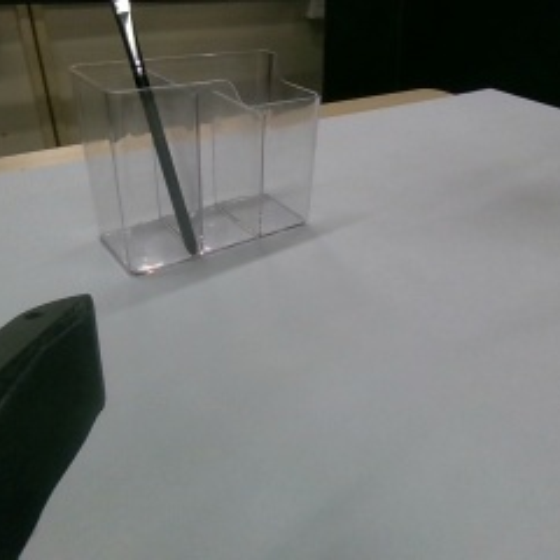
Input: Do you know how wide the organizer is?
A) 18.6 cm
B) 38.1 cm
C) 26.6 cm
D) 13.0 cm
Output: D) 13.0 cm
